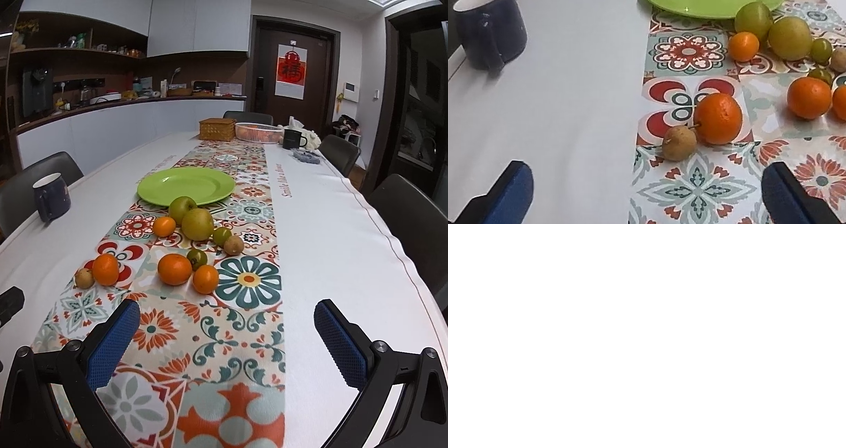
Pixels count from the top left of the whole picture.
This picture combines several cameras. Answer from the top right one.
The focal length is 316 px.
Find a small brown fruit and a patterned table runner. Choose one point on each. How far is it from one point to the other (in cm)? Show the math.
Small brown fruit: at (679, 142), depth ~ 23.6 cm
Patterned table runner: at (702, 192), depth ~ 22.2 cm
Offset across the image ~ 4.0 cm
Depth offset = 23.6 - 22.2 = 1.4 cm
Total distance = sqrt(offset across the image**2 + depth offset**2) = sqrt(4.0**2 + 1.4**2) = 4.2 cm
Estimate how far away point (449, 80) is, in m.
0.372
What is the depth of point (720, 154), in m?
0.250
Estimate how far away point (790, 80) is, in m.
0.314
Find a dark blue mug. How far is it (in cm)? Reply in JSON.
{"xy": [490, 27], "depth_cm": 33.6}
